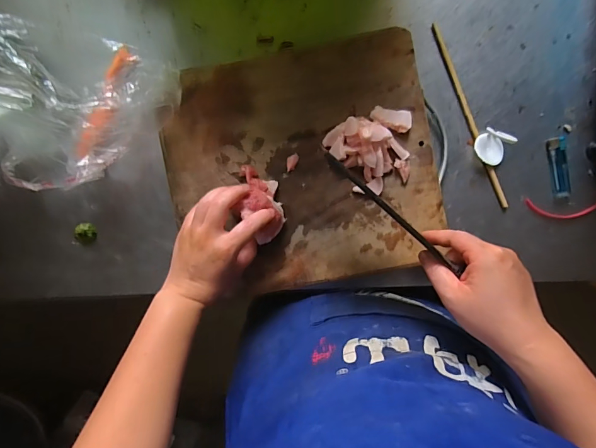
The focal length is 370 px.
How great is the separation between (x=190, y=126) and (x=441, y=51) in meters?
0.35

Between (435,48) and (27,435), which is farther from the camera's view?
(27,435)

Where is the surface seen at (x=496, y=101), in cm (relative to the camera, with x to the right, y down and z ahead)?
(27.3, -16.9, 51.2)

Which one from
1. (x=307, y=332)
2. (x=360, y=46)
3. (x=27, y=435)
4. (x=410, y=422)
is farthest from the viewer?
(x=27, y=435)

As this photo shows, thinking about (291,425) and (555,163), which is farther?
(555,163)

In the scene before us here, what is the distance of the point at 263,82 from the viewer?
19.21 inches

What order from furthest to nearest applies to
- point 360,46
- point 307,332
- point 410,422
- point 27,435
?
point 27,435
point 360,46
point 307,332
point 410,422

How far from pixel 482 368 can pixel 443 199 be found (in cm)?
23.0

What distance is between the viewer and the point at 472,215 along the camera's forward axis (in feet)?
1.70

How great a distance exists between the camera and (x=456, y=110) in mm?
511

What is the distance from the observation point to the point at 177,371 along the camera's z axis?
38.3cm

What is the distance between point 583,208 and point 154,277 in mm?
602

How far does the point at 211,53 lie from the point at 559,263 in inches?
22.57

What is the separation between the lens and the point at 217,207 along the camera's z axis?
410 mm

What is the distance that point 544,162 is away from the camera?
511mm

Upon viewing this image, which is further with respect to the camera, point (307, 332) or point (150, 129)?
point (150, 129)

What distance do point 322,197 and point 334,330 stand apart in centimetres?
17.9

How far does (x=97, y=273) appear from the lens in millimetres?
529

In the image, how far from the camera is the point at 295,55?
1.591 ft

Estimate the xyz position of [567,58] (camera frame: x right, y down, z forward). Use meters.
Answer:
(0.367, -0.225, 0.506)

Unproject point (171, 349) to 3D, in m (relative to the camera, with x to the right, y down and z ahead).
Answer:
(-0.133, 0.131, 0.387)

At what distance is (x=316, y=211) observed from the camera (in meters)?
0.50

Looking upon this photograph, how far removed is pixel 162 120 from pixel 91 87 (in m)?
0.10
